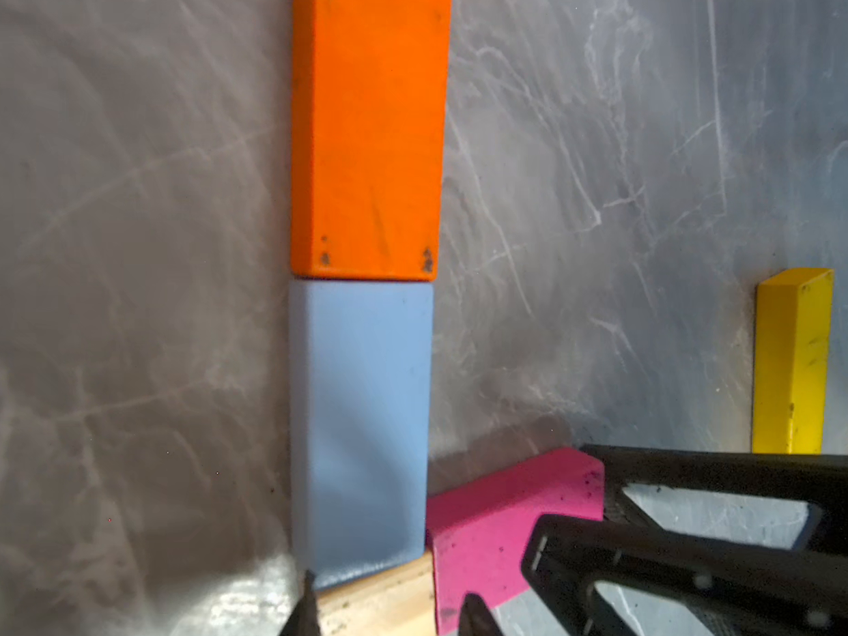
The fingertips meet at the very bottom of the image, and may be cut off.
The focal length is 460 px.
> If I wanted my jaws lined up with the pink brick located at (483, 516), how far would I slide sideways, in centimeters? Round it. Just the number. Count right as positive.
2
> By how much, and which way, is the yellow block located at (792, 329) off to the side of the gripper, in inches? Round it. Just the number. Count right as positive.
6
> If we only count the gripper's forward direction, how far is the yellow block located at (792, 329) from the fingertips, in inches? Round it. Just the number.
4
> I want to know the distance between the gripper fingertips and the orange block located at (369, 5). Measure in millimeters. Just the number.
111
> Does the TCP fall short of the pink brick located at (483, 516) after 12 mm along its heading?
Yes.
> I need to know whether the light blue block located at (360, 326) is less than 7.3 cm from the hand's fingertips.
Yes.
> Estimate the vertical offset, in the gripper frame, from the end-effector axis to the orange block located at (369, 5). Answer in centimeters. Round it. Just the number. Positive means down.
-10
